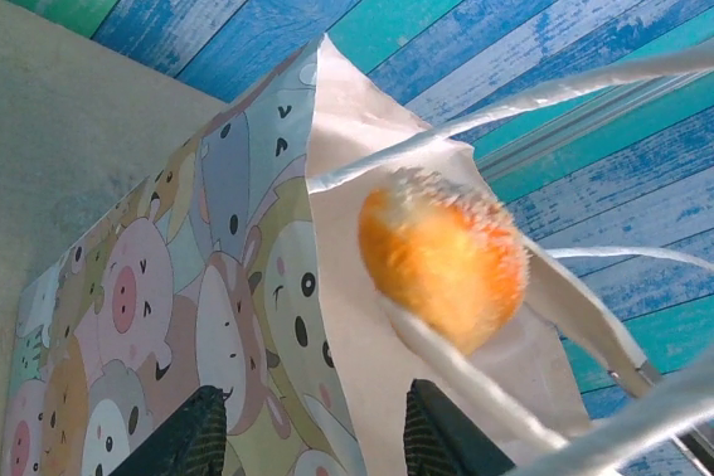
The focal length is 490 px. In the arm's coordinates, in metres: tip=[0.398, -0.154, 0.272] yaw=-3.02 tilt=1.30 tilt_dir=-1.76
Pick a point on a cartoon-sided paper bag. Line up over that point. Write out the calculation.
Cartoon-sided paper bag: at (223, 280)
Going straight down, the gripper lands at: (316, 407)
Offset right in the image: about 0.000 m
Offset up in the image: about 0.046 m
Image right, in the arm's axes = (cos(yaw), sin(yaw)) = (cos(-3.02), sin(-3.02)) = (-0.993, -0.121)
Image up, in the arm's axes = (-sin(yaw), cos(yaw)) = (0.121, -0.993)
Move = offset right * image right + offset up * image up = 0.000 * (-0.993, -0.121) + 0.046 * (0.121, -0.993) = (0.006, -0.046) m
Target = tip + move = (0.398, -0.154) + (0.006, -0.046) = (0.404, -0.200) m
Length of the move = sqrt(0.006^2 + (-0.046)^2) = 0.046 m
Lined up to begin with (within 0.02 m)? 0.046 >= 0.02, so no
